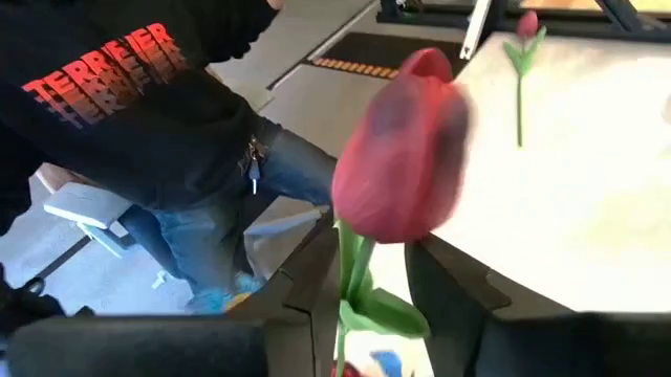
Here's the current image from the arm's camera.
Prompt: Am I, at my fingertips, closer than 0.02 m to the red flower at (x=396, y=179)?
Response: No

